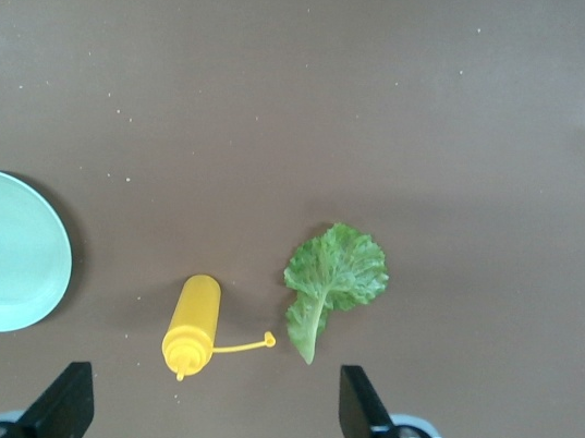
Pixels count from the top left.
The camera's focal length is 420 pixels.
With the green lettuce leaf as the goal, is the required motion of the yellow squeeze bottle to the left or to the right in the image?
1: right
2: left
1

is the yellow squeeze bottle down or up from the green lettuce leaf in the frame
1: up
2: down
2

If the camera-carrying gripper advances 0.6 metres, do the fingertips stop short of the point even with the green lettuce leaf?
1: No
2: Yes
1

